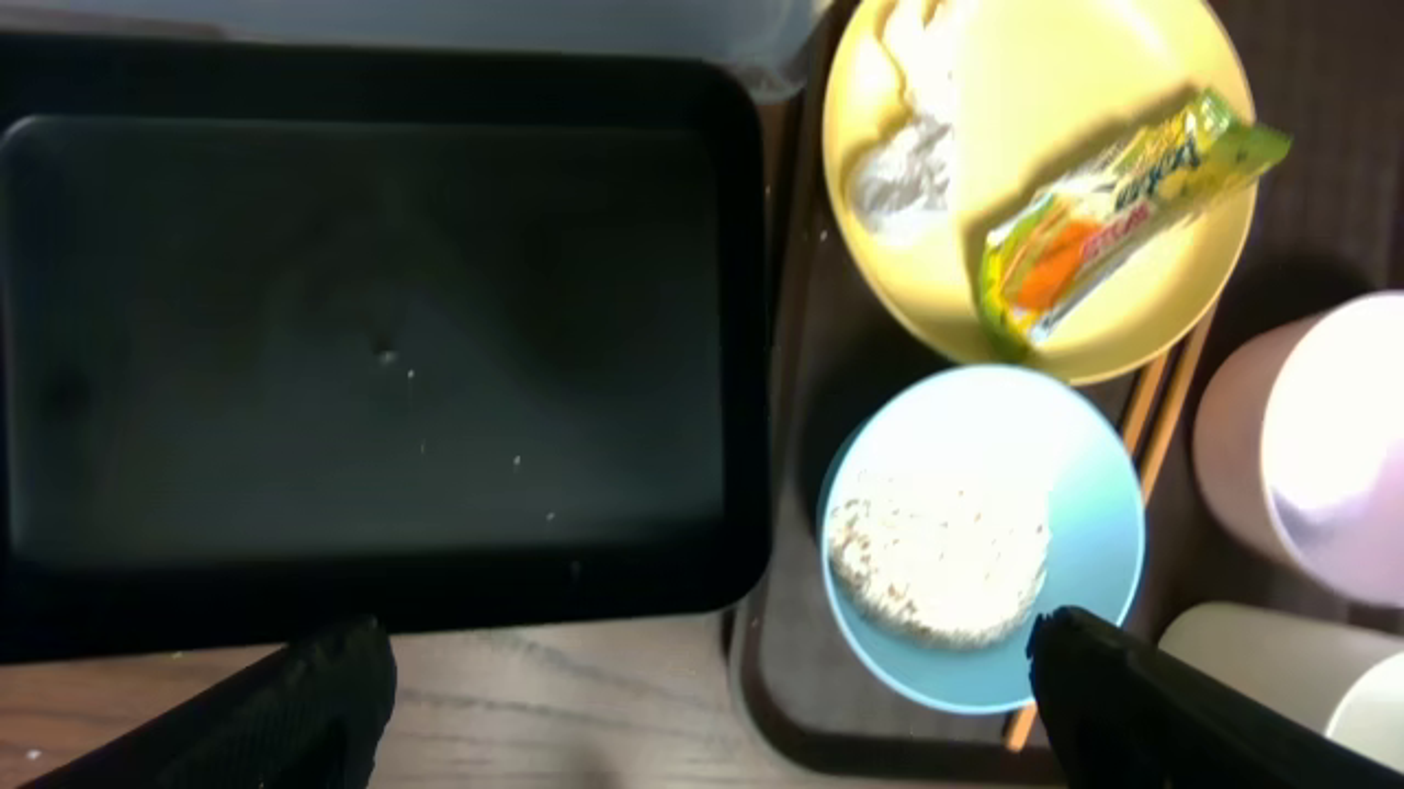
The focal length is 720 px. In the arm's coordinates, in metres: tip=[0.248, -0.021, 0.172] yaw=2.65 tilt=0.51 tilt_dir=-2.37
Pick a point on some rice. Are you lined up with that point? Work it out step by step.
Rice: at (937, 538)
Spot straight below the gripper: (626, 495)
Gap right in the image ~ 0.126 m
Gap up in the image ~ -0.019 m
Image right, in the arm's axes = (cos(yaw), sin(yaw)) = (cos(2.65), sin(2.65)) = (-0.882, 0.472)
Image up, in the arm's axes = (-sin(yaw), cos(yaw)) = (-0.472, -0.882)
Move = gap right * image right + gap up * image up = 0.126 * (-0.882, 0.472) + (-0.019) * (-0.472, -0.882) = (-0.102, 0.076) m
Target = tip + move = (0.248, -0.021) + (-0.102, 0.076) = (0.146, 0.055) m
Length of the move = sqrt((-0.102)**2 + 0.076**2) = 0.127 m
Lined up (within 0.02 m)? 0.127 >= 0.02, so no
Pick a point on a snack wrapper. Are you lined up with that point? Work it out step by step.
Snack wrapper: at (1196, 154)
Spot straight below the gripper: (626, 495)
Gap right in the image ~ 0.229 m
Gap up in the image ~ 0.140 m
Image right, in the arm's axes = (cos(yaw), sin(yaw)) = (cos(2.65), sin(2.65)) = (-0.882, 0.472)
Image up, in the arm's axes = (-sin(yaw), cos(yaw)) = (-0.472, -0.882)
Move = gap right * image right + gap up * image up = 0.229 * (-0.882, 0.472) + 0.140 * (-0.472, -0.882) = (-0.268, -0.015) m
Target = tip + move = (0.248, -0.021) + (-0.268, -0.015) = (-0.020, -0.036) m
Length of the move = sqrt((-0.268)**2 + (-0.015)**2) = 0.268 m
Lined up (within 0.02 m)? 0.268 >= 0.02, so no
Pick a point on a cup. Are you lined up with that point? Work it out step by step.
Cup: at (1299, 424)
Spot straight below the gripper: (626, 495)
Gap right in the image ~ 0.299 m
Gap up in the image ~ 0.028 m
Image right, in the arm's axes = (cos(yaw), sin(yaw)) = (cos(2.65), sin(2.65)) = (-0.882, 0.472)
Image up, in the arm's axes = (-sin(yaw), cos(yaw)) = (-0.472, -0.882)
Move = gap right * image right + gap up * image up = 0.299 * (-0.882, 0.472) + 0.028 * (-0.472, -0.882) = (-0.277, 0.116) m
Target = tip + move = (0.248, -0.021) + (-0.277, 0.116) = (-0.029, 0.095) m
Length of the move = sqrt((-0.277)**2 + 0.116**2) = 0.300 m
Lined up (within 0.02 m)? 0.300 >= 0.02, so no
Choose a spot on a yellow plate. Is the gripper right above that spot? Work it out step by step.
Yellow plate: at (1080, 66)
Spot straight below the gripper: (626, 495)
Gap right in the image ~ 0.187 m
Gap up in the image ~ 0.178 m
Image right, in the arm's axes = (cos(yaw), sin(yaw)) = (cos(2.65), sin(2.65)) = (-0.882, 0.472)
Image up, in the arm's axes = (-sin(yaw), cos(yaw)) = (-0.472, -0.882)
Move = gap right * image right + gap up * image up = 0.187 * (-0.882, 0.472) + 0.178 * (-0.472, -0.882) = (-0.249, -0.069) m
Target = tip + move = (0.248, -0.021) + (-0.249, -0.069) = (-0.001, -0.090) m
Length of the move = sqrt((-0.249)**2 + (-0.069)**2) = 0.258 m
Lined up (within 0.02 m)? 0.258 >= 0.02, so no
